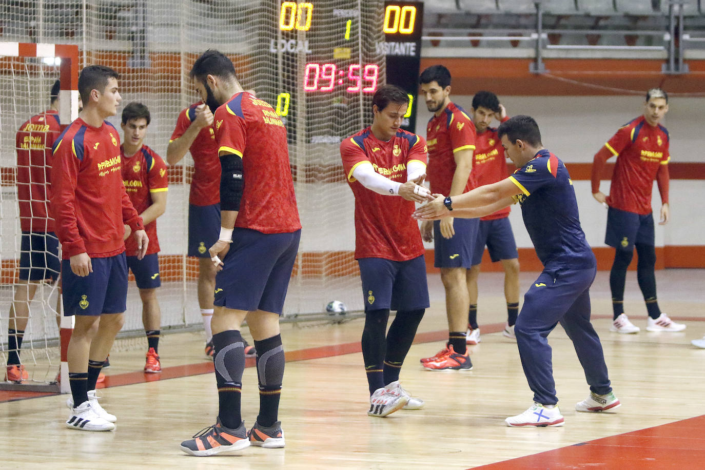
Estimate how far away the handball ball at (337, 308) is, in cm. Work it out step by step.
Edge pixels: (325, 308), (346, 308)
Real size: about 23.3 cm
Apparent size = 346 - 325 = 21 px
Focal length: about 1660 px
Depth = focal length * real size / apparent size = 1660 * 23.3 / 21 = 1841.8 cm
